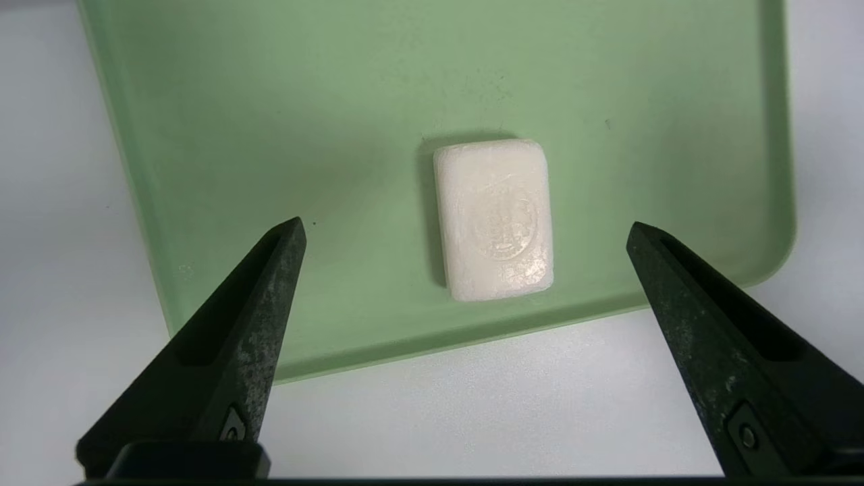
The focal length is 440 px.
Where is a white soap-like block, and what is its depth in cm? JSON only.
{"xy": [495, 220], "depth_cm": 23.4}
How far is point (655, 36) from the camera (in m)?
0.259
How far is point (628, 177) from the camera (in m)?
0.268
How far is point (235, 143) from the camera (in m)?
0.242
